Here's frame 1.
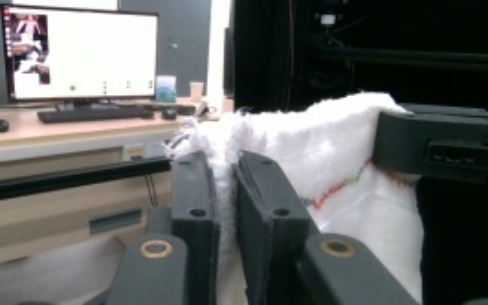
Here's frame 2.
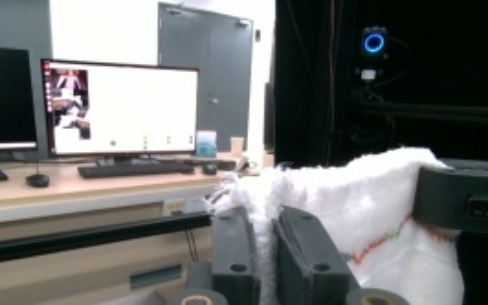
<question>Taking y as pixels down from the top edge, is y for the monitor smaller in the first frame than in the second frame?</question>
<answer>Yes.</answer>
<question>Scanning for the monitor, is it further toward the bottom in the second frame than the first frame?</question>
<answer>Yes.</answer>
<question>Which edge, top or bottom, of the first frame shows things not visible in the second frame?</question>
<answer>Bottom.</answer>
